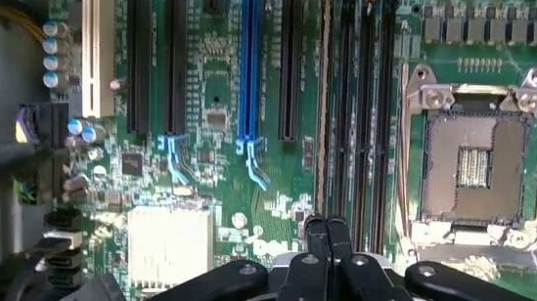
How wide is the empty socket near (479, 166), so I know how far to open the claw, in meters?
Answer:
about 0.047 m
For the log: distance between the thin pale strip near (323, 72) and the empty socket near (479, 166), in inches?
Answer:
about 3.7 in
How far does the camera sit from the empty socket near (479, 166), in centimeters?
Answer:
about 19.5 cm
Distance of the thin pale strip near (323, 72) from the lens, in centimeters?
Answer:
about 19.7 cm
